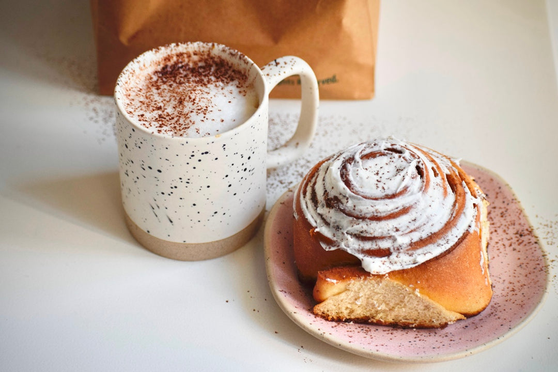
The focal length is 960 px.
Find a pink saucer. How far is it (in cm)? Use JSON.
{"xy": [420, 343], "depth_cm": 51.5}
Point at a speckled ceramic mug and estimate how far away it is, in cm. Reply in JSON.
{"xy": [206, 166], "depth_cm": 52.8}
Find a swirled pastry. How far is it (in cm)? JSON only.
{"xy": [392, 236], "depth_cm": 51.1}
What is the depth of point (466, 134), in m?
0.678
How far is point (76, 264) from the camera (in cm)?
57.9
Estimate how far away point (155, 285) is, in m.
0.570
